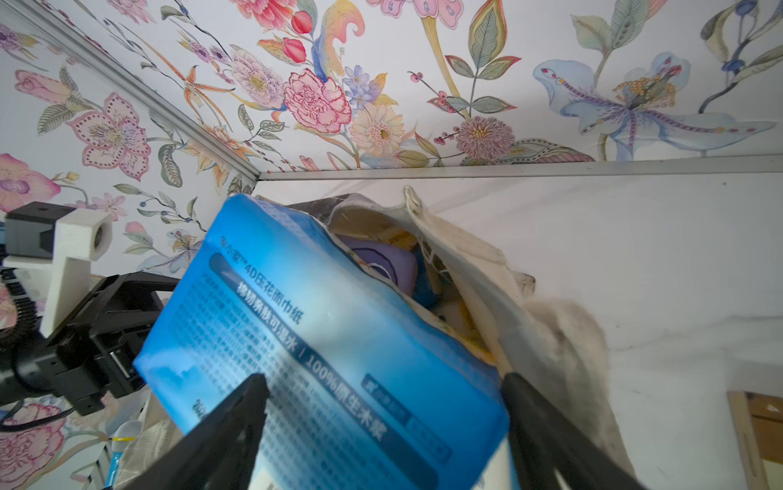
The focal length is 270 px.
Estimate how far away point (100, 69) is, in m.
0.59
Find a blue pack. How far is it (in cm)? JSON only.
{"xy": [387, 412], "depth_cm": 8.5}
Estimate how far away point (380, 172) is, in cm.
59.1
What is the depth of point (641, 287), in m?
0.30
